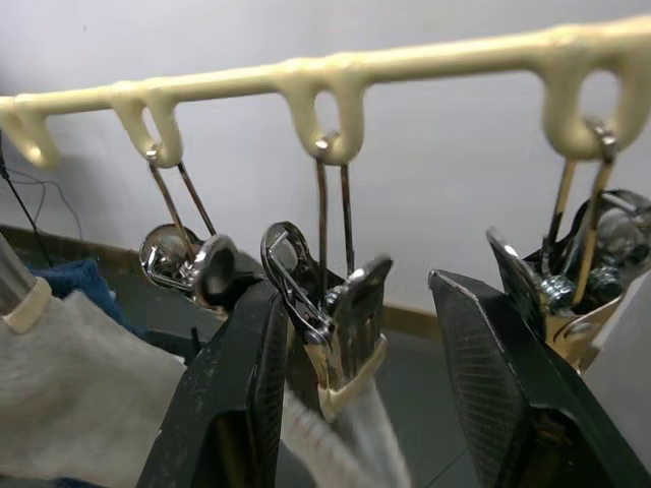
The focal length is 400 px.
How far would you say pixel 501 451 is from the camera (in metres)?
0.064

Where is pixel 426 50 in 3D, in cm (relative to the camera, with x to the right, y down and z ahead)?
(1.9, -3.7, 7.5)

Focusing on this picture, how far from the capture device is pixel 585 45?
68mm

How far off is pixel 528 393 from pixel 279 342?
0.044 metres

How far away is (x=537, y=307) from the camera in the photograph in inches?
3.55

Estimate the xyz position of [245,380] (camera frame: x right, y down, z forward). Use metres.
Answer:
(-0.013, 0.022, 0.066)

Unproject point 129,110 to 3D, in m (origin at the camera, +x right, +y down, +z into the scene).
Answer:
(-0.049, -0.034, 0.098)

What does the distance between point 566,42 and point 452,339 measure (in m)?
0.061

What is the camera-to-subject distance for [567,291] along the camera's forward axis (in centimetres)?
8.7

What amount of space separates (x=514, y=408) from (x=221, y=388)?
46mm

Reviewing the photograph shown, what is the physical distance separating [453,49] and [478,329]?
5.3cm

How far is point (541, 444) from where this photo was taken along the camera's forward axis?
0.060 metres

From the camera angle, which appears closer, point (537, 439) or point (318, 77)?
point (537, 439)

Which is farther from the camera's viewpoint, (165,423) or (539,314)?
(539,314)

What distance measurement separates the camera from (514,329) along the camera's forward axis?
70 millimetres

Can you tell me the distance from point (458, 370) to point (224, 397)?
0.160ft

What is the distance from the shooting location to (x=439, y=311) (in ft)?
0.322

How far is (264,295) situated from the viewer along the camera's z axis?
8.3 centimetres

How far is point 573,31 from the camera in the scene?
0.224 feet

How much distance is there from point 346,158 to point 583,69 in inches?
1.91
